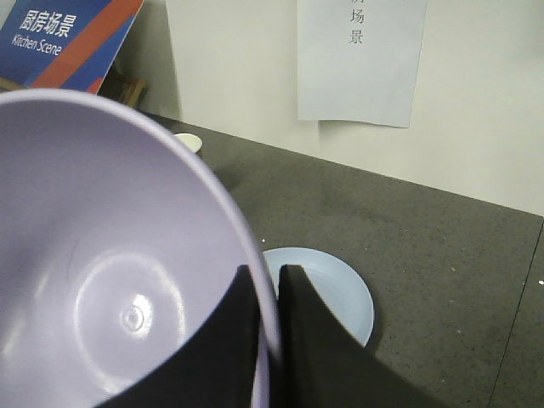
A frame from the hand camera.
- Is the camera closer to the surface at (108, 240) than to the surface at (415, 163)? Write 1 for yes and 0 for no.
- 1
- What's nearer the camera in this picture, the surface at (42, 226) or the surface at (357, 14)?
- Should be the surface at (42, 226).
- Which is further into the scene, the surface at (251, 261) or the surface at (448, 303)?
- It would be the surface at (448, 303).
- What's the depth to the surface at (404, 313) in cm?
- Roughly 56.4 cm.
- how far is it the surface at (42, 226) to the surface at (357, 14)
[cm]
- I get 64.6 cm.
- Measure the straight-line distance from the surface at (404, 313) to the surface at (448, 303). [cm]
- Estimated: 6.3 cm.
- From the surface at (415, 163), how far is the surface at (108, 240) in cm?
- It's about 70.7 cm.
